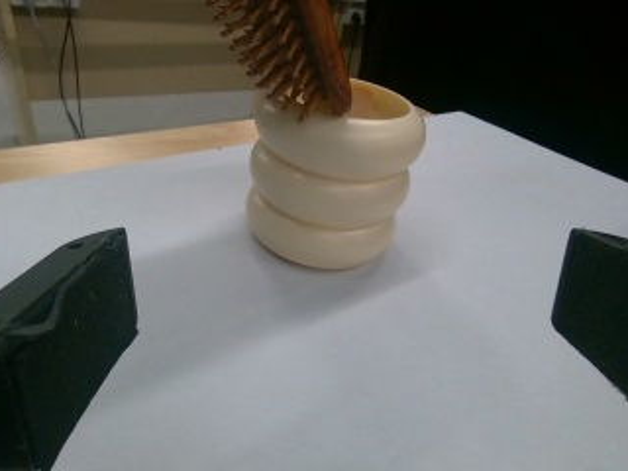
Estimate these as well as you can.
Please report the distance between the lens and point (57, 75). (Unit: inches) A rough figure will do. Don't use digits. Forty-nine inches.
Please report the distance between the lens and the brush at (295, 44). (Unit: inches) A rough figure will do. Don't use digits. Seven inches.
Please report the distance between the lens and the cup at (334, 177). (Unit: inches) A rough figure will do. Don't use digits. Nine inches.
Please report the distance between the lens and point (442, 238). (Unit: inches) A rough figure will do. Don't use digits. Thirteen inches.
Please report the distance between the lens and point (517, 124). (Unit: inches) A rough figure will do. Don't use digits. Forty-five inches.
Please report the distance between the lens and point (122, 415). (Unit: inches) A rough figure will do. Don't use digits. Seven inches.
